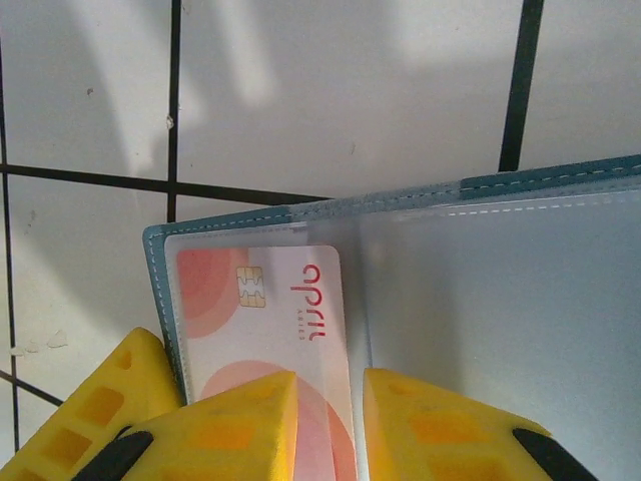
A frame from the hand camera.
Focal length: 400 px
Using depth, how far is the surface at 164,438 from the pink card near 251,322? Roughly is fine. Answer: about 2 in
Distance from camera: which is greater, the pink card near 251,322 or the blue card holder near 481,301? Answer: the pink card
What depth would a depth sensor at the camera report for the surface at 395,134? Roughly is fine. Answer: about 4 in
The surface at 558,182 or the surface at 263,362: which one is nearer the camera? Answer: the surface at 558,182
What's the z-distance of the surface at 241,86 from the camera? Roughly is fine. Answer: about 5 in
The blue card holder near 481,301 is how far from the surface at 292,289? Roughly is fine. Answer: about 2 in
Which of these is closer to the viewer: the surface at 292,289 or the surface at 22,124? Answer: the surface at 292,289
